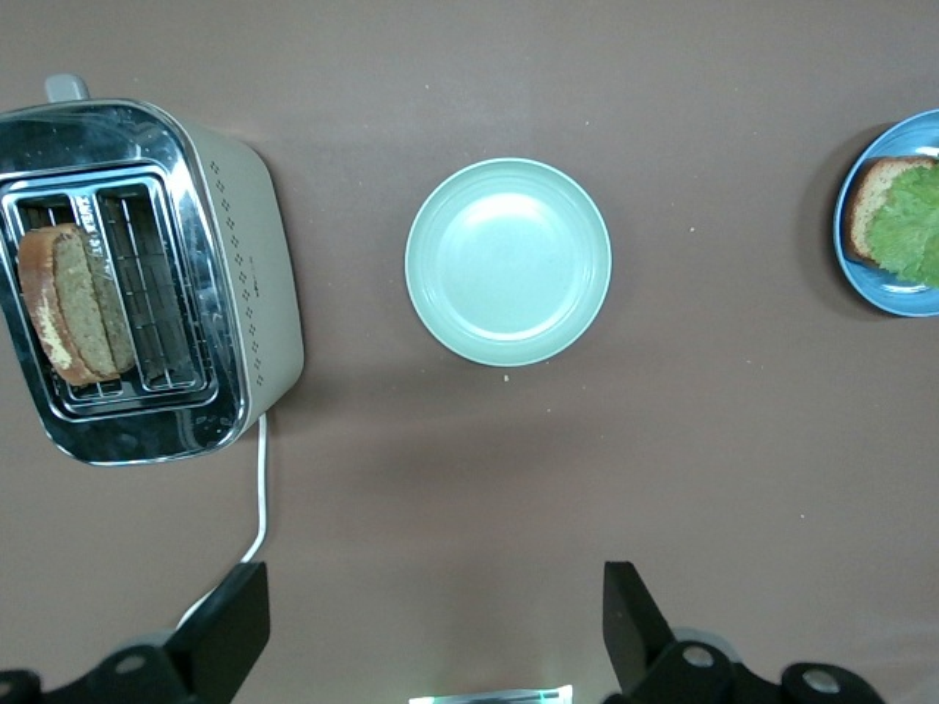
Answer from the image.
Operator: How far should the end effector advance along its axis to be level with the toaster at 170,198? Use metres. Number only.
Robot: 0.222
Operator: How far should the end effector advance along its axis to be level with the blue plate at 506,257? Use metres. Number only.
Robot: 0.411
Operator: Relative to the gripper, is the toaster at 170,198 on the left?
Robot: yep
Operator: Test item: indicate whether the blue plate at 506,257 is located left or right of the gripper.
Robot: right
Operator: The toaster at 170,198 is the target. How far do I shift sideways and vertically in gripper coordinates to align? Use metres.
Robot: 0.191 to the left / 0.149 up
